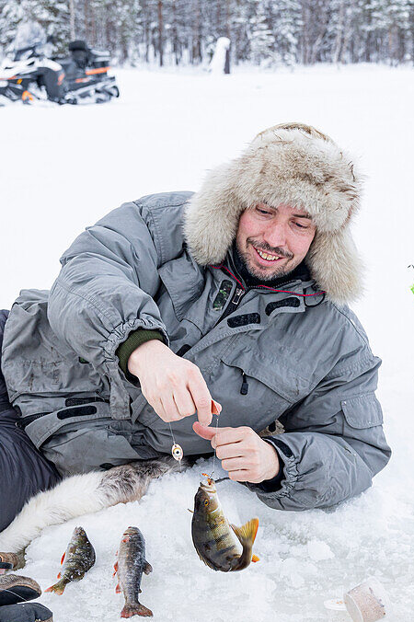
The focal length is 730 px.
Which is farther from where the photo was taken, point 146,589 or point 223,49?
point 223,49

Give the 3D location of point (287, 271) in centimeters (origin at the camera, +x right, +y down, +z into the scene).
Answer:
(33, -16, 303)

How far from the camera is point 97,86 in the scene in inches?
627

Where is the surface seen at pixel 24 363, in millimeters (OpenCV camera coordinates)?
(-785, 228, 3106)

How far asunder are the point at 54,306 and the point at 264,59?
45399 mm

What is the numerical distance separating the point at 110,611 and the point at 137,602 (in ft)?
0.32

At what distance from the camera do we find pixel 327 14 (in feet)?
162

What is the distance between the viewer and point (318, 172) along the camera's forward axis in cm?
293

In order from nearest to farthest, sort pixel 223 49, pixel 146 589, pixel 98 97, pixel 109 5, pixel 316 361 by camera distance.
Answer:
pixel 146 589 < pixel 316 361 < pixel 98 97 < pixel 223 49 < pixel 109 5

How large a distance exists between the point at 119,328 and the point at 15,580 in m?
0.90

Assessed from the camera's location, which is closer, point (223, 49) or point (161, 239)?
point (161, 239)

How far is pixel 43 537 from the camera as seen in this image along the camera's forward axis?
2820mm

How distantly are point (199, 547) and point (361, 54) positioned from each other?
60.8m

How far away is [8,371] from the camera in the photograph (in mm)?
3106

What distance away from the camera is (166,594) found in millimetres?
2469

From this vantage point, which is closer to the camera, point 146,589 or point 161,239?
point 146,589

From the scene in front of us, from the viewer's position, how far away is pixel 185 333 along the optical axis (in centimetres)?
300

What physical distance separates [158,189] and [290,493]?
20.1ft

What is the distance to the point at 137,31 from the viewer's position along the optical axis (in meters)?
42.0

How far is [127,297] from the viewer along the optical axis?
2.54 metres

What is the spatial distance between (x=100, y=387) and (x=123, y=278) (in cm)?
56

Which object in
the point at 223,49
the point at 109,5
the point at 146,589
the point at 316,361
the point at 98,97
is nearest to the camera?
the point at 146,589

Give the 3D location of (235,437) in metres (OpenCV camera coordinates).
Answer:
(0.10, 0.44, 2.54)
